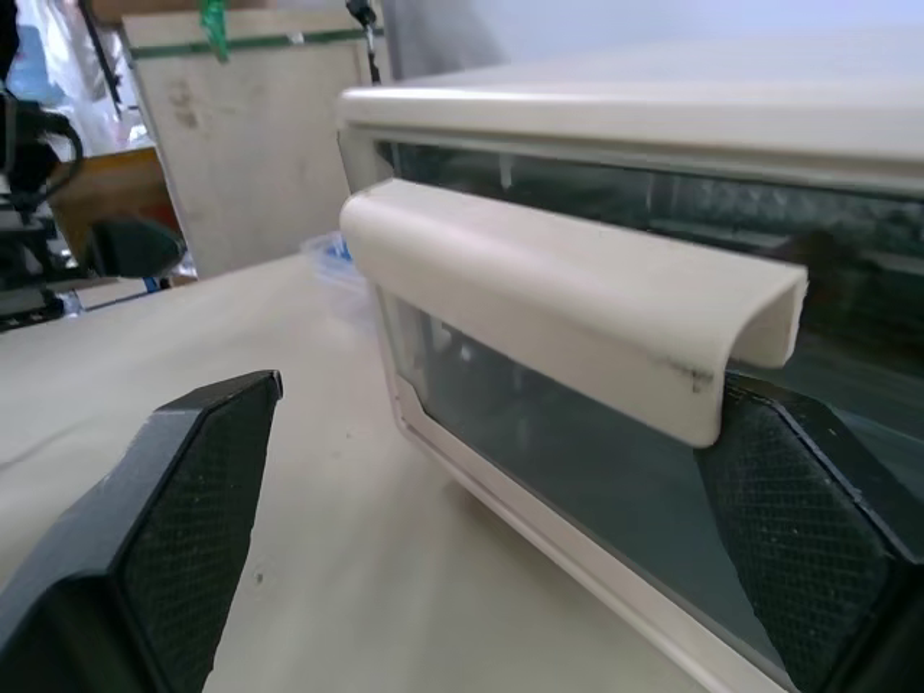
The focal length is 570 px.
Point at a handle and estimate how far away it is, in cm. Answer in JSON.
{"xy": [563, 298], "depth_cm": 10.1}
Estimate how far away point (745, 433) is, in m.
0.079
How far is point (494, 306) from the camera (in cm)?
12.1
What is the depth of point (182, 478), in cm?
6.6
